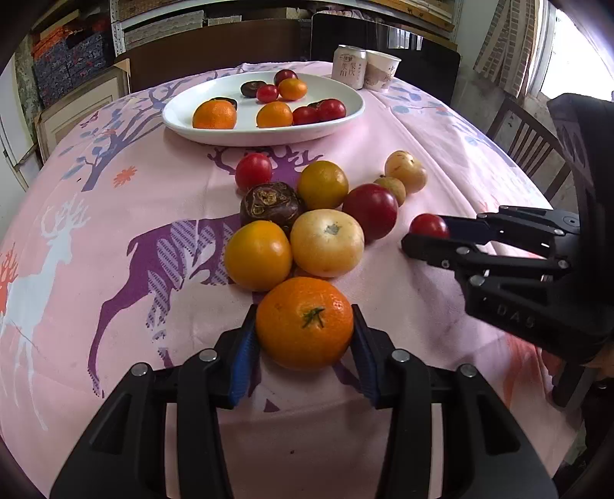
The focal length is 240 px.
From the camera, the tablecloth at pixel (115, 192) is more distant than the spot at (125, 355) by 2.8 inches.
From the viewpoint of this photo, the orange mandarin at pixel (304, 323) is 3.5 inches away.
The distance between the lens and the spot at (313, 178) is 6.0 inches.
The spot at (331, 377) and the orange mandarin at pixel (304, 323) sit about 1.8 inches from each other.
